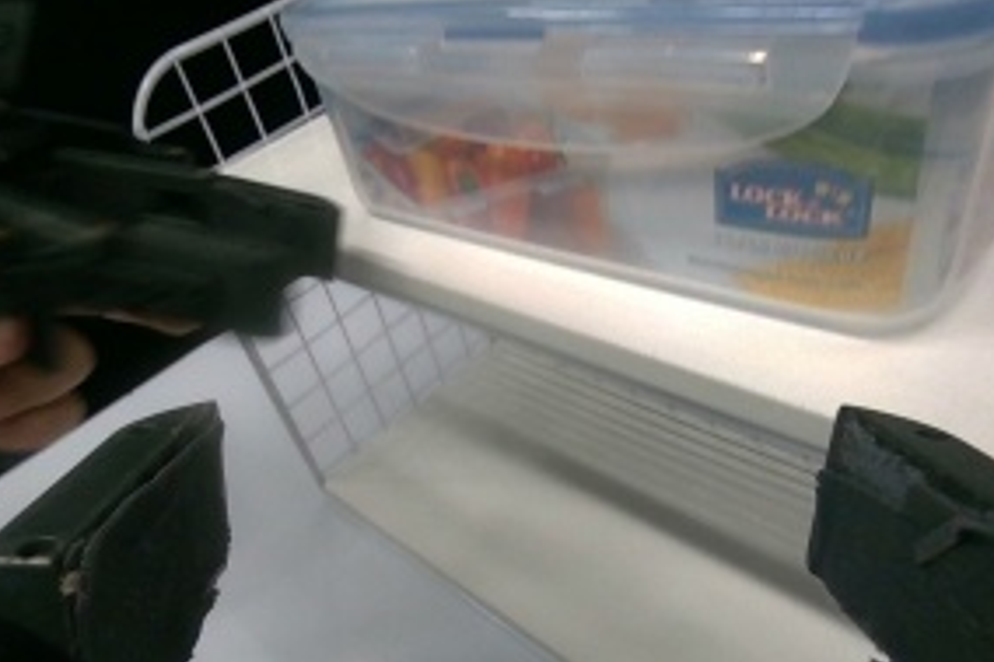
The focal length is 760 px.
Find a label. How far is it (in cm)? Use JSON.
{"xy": [785, 197], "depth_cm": 14.5}
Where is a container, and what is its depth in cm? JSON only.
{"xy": [698, 141], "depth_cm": 14.7}
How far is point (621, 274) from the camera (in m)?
0.189
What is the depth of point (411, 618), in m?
0.376
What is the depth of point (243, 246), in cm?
18.7
